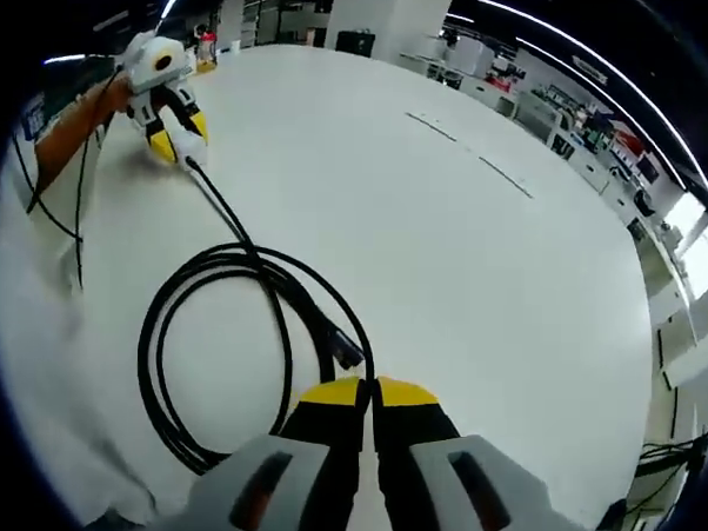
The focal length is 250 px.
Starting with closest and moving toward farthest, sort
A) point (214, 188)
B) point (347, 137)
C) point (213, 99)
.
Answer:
point (214, 188), point (347, 137), point (213, 99)

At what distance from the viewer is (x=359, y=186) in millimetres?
254

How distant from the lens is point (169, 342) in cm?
13.3

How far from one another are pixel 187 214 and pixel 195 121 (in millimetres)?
141

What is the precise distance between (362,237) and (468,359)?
0.133 m

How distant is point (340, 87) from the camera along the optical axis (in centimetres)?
48.9

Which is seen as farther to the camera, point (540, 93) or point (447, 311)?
point (540, 93)

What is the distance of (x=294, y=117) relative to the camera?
1.129 feet

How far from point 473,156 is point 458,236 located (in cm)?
23.5

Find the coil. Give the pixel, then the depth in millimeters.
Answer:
(213, 338), 142 millimeters

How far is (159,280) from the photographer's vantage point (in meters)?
0.156

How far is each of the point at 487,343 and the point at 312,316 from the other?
5.45 inches

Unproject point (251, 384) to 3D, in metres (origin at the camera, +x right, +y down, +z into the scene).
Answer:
(-0.065, 0.072, 0.131)

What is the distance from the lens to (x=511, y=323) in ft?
0.613

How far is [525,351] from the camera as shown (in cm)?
17.2

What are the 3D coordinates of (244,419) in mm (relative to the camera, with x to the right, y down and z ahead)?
(-68, 91, 117)

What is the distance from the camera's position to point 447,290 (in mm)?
195

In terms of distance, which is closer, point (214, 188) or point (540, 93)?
point (214, 188)
